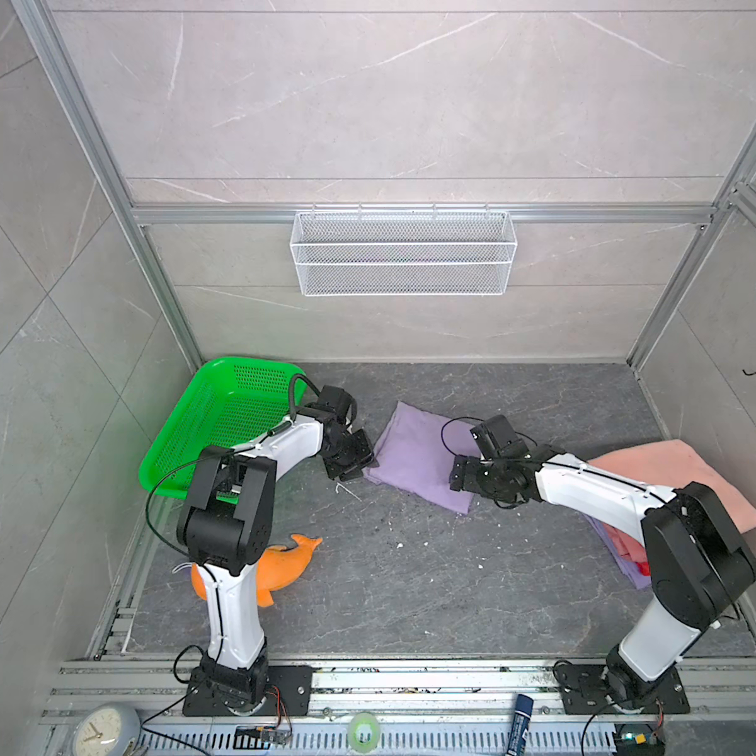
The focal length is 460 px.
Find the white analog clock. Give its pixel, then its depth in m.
(106, 729), 0.684 m
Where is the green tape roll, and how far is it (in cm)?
(361, 718), 72.3 cm
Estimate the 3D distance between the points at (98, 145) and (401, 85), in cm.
54.9
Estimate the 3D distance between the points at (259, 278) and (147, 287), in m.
0.248
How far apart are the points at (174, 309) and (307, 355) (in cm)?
33.9
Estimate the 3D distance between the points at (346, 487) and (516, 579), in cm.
38.7
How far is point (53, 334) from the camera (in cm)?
75.3
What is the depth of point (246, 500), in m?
0.530
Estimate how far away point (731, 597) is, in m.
0.473
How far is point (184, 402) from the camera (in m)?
1.028
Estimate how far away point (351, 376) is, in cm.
120.8
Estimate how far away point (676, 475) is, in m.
0.924
